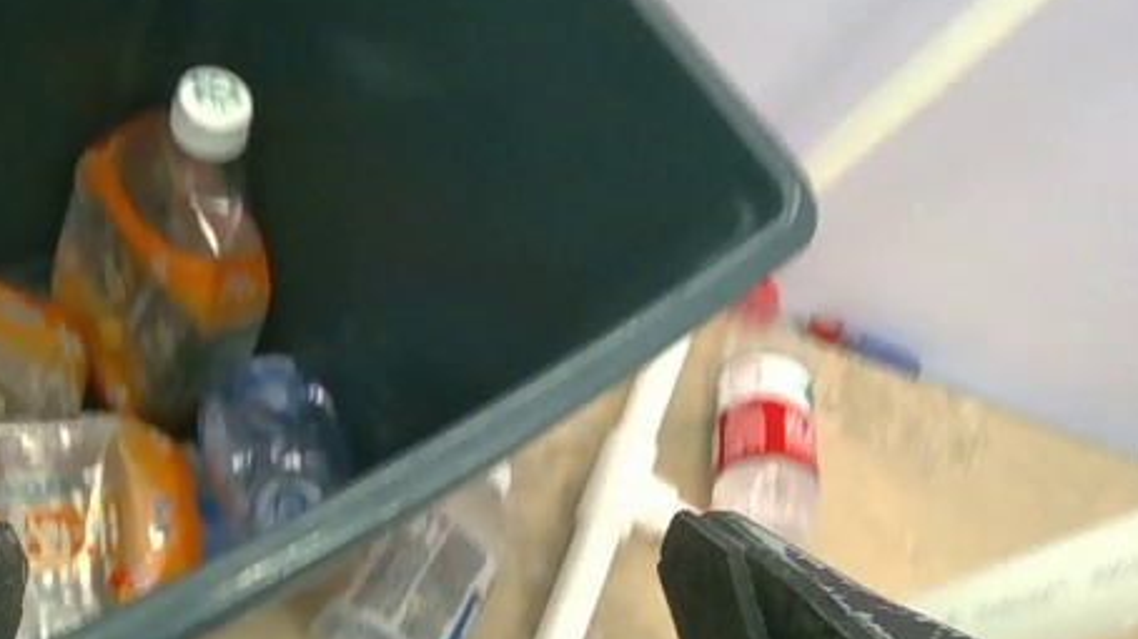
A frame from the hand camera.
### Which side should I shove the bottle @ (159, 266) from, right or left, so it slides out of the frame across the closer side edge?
right

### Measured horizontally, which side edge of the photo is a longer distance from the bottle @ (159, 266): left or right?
right

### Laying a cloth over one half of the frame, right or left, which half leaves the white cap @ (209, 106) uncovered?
right

